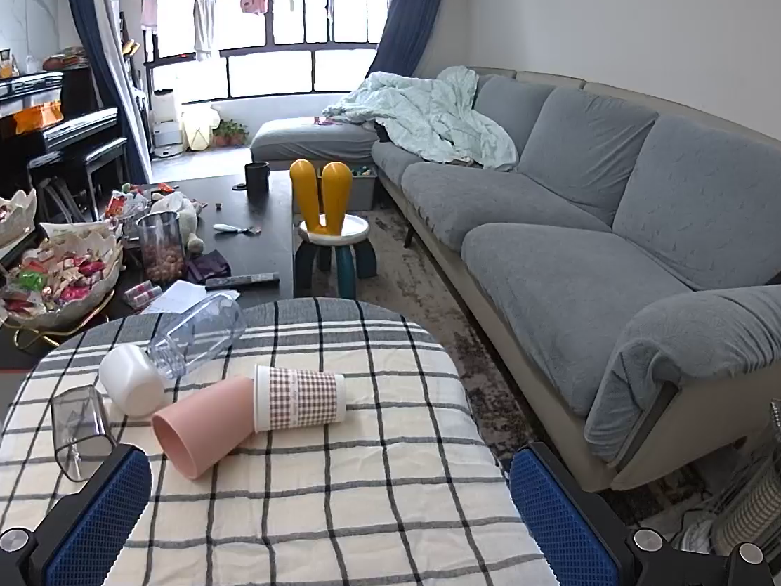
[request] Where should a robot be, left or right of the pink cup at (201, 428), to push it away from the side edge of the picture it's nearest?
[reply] left
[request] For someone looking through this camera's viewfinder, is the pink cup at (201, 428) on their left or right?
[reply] left
